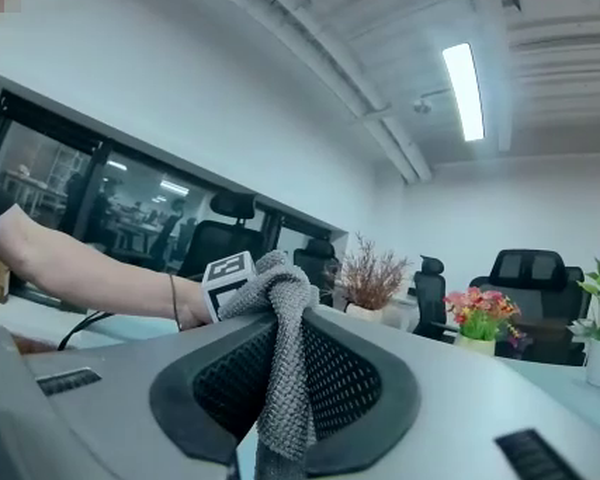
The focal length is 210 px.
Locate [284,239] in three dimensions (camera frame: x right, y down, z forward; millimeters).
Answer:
(-194, -6, 2684)

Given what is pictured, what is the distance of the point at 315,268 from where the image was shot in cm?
243.5

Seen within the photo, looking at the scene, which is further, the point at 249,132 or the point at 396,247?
the point at 396,247

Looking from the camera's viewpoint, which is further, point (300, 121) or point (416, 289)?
point (300, 121)

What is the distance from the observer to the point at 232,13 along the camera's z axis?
54.62 inches

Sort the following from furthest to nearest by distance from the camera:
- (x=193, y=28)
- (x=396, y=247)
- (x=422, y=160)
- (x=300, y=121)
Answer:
(x=396, y=247)
(x=422, y=160)
(x=300, y=121)
(x=193, y=28)

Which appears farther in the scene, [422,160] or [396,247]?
[396,247]

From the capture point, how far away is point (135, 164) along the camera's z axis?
1415mm

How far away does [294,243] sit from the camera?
9.212 feet

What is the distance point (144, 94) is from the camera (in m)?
1.155

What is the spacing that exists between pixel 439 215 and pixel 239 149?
2.962 metres

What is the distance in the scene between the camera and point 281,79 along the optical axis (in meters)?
1.962

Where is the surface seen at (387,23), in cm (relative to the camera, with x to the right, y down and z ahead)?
(89.2, -204.6, 134.1)

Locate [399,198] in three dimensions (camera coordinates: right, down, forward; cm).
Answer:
(165.9, -64.8, 330.7)

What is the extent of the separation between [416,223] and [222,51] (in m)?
3.453

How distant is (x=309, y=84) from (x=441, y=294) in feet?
9.435

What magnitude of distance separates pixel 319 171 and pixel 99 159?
2.310 metres

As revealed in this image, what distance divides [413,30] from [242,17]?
1.802 meters

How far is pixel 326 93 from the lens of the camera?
8.052 feet

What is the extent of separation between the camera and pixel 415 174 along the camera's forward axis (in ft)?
10.520

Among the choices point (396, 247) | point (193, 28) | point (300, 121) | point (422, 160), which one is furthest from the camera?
point (396, 247)

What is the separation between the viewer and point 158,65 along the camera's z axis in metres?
1.147

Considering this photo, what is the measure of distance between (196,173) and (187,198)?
0.251m
